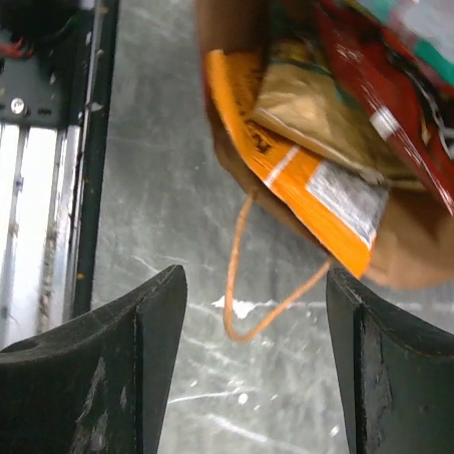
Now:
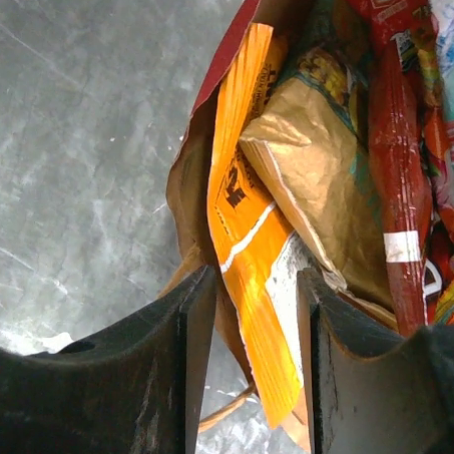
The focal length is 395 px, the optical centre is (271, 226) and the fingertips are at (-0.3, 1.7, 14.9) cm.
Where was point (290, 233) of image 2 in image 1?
[321, 160]
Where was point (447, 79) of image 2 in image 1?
[364, 4]
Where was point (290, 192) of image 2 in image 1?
[297, 131]
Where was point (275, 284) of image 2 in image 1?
[313, 188]
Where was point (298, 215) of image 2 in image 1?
[313, 143]
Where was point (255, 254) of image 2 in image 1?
[290, 173]
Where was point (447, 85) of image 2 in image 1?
[366, 7]
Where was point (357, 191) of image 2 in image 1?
[347, 109]
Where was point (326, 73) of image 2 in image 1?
[288, 50]
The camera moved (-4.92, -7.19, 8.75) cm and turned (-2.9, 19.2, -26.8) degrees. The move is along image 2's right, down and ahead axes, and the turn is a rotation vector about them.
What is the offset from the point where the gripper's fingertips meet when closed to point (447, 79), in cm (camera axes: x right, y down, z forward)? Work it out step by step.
Match in image 1: (364, 4)
Lens distortion: small
With the camera's turn undone = (364, 4) rotated by (2.9, -19.2, 26.8) degrees = (326, 27)
Shift in x = 326 - 447 = -121 px
Pixels from centre = 326 - 271 = 55 px
Depth = (focal length * move right - pixels from centre * move ahead) / shift = (395 * (-4.92) - 55 * 8.75) / (-121) = (-1943.4 - 481.25) / (-121) = -2424.65 / (-121) = 20.0 cm
Right of the camera = (x - centre x) * depth / focal length = (447 - 271) * 20.0 / 395 = 8.9 cm
Down from the camera = (y - centre y) * depth / focal length = (79 - 226) * 20.0 / 395 = -7.4 cm
Offset = (right, down, depth) - fingertips = (8.9, -7.4, 20.0) - (-0.3, 1.7, 14.9) = (9.2, -9.1, 5.1) cm
Between the fingers? no
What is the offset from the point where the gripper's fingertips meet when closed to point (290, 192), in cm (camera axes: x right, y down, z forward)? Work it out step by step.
Match in image 1: (297, 131)
Lens distortion: small
With the camera's turn undone = (297, 131) rotated by (2.9, -19.2, 26.8) degrees = (213, 100)
Shift in y = 100 - 192 = -92 px
Pixels from centre = 100 - 226 = -126 px
Depth = (focal length * move down - pixels from centre * move ahead) / shift = (395 * (-7.19) - (-126) * 8.75) / (-92) = (-2840.05 - (-1102.5)) / (-92) = -1737.55 / (-92) = 18.9 cm
Right of the camera = (x - centre x) * depth / focal length = (290 - 271) * 18.9 / 395 = 0.9 cm
Down from the camera = (y - centre y) * depth / focal length = (192 - 226) * 18.9 / 395 = -1.6 cm
Offset = (right, down, depth) - fingertips = (0.9, -1.6, 18.9) - (-0.3, 1.7, 14.9) = (1.2, -3.3, 4.0) cm
Between the fingers? no
